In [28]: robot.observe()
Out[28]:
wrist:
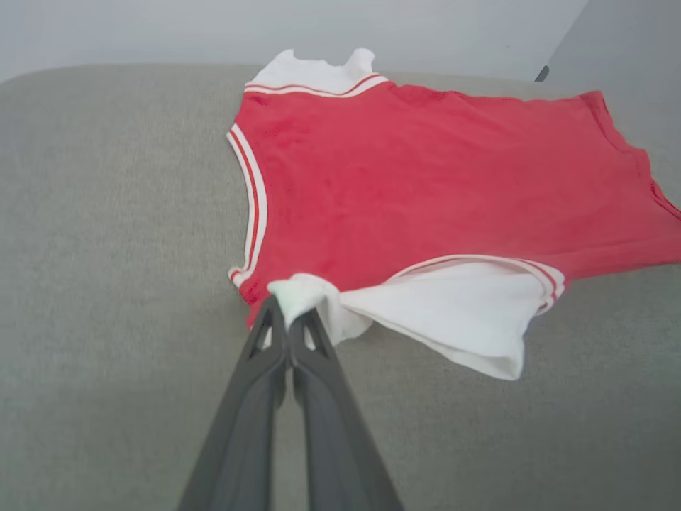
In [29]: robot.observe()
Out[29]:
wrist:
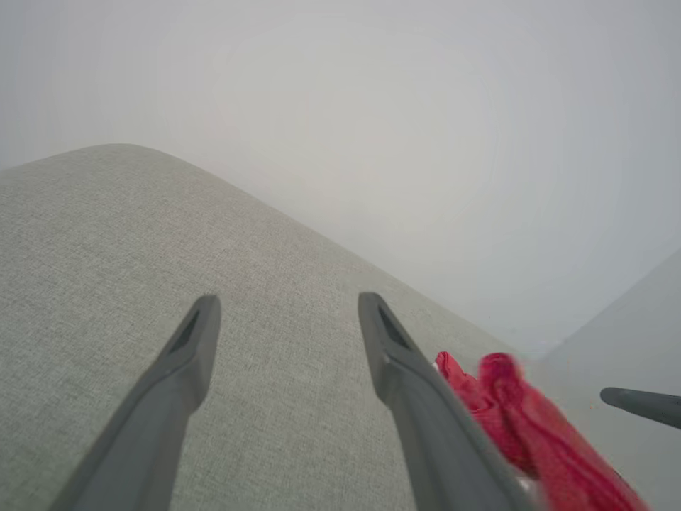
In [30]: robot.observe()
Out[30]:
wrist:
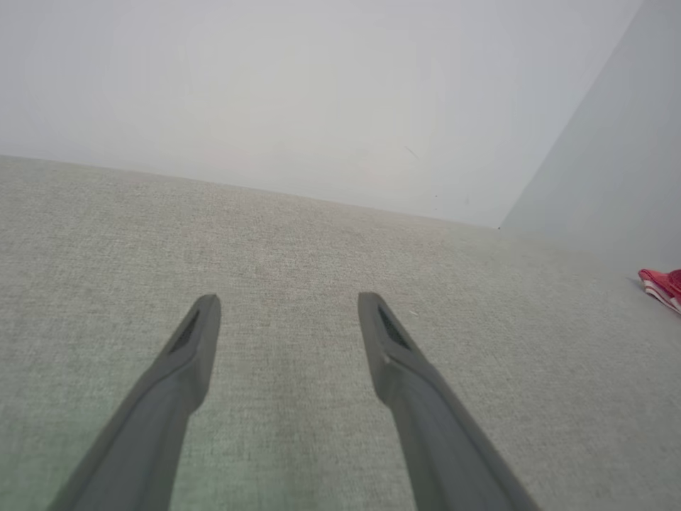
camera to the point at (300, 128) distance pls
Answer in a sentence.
The scene depth at the point at (300, 128) is 49.3cm.

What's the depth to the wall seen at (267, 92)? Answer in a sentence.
The range from the camera to the wall seen at (267, 92) is 45.1cm.

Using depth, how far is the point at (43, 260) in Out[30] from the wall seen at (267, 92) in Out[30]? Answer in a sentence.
distance from the point at (43, 260) in Out[30] to the wall seen at (267, 92) in Out[30] is roughly 37.0cm

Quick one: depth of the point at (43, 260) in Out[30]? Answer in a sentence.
Seen from the camera, the point at (43, 260) in Out[30] lies at a depth of 16.1cm.

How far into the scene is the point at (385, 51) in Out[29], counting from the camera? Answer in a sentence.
The camera's distance to the point at (385, 51) in Out[29] comes out to 53.0cm.

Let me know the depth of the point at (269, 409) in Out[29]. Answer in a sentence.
The point at (269, 409) in Out[29] sits 21.4cm from the camera.

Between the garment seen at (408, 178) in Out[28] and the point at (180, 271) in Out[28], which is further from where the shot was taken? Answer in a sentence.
Ranking the point at (180, 271) in Out[28] and the garment seen at (408, 178) in Out[28] by depth, the farther comes out as the garment seen at (408, 178) in Out[28].

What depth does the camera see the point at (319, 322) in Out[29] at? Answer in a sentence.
Looking through the camera, the point at (319, 322) in Out[29] is about 29.8cm away.

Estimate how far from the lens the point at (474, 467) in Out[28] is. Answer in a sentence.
From the lens, the point at (474, 467) in Out[28] is about 23.9cm away.

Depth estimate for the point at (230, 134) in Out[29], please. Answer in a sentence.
From the lens, the point at (230, 134) in Out[29] is about 61.2cm away.

